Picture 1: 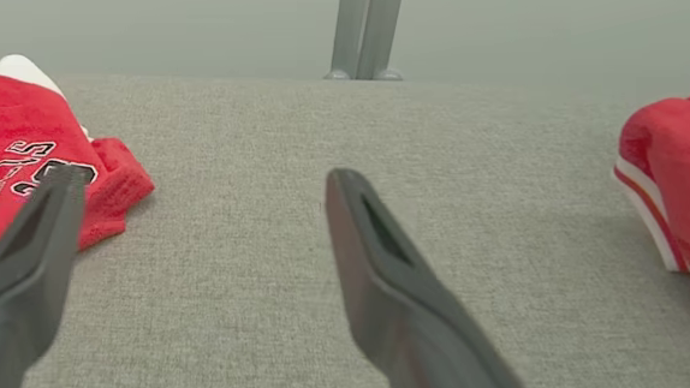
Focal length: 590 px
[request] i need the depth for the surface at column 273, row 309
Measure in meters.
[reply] 0.245 m
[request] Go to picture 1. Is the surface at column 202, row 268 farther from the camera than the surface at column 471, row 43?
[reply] no
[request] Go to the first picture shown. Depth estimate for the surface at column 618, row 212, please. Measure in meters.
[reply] 0.340 m
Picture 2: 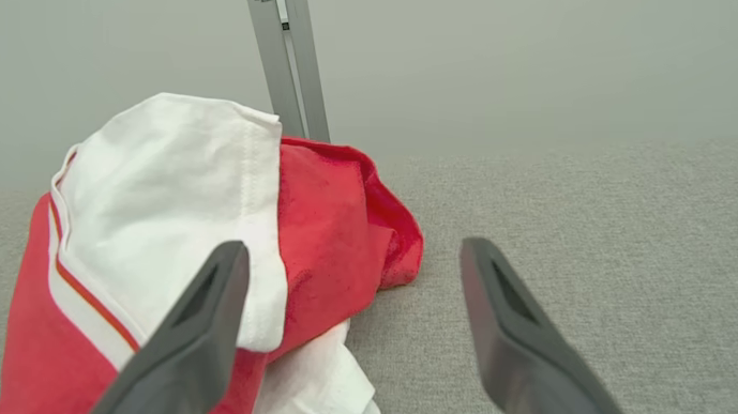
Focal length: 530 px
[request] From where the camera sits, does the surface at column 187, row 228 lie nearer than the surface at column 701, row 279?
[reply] yes
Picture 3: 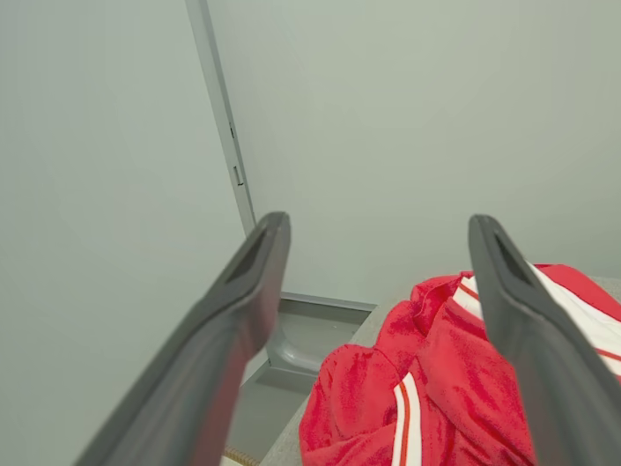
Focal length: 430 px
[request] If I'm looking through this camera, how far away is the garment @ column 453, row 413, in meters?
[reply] 0.223 m
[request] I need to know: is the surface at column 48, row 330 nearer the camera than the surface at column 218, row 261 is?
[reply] yes
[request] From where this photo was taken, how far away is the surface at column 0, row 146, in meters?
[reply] 0.471 m
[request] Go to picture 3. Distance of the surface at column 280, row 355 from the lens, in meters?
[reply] 0.845 m
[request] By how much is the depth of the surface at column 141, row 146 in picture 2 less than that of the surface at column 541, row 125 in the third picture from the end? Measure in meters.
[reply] 0.192 m
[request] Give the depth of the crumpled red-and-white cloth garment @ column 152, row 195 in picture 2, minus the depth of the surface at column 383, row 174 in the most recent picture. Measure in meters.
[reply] -0.585 m
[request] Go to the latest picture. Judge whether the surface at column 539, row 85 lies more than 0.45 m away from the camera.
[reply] yes
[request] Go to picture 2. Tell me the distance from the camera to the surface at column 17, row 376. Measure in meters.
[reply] 0.194 m
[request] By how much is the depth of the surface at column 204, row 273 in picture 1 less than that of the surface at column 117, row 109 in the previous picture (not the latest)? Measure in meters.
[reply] 0.525 m
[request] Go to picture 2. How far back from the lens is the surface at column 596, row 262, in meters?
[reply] 0.295 m
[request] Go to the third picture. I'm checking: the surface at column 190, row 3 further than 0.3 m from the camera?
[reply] yes
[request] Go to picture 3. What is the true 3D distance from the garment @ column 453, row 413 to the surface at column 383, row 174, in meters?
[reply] 0.617 m
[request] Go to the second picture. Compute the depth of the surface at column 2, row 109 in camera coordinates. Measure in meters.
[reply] 0.793 m
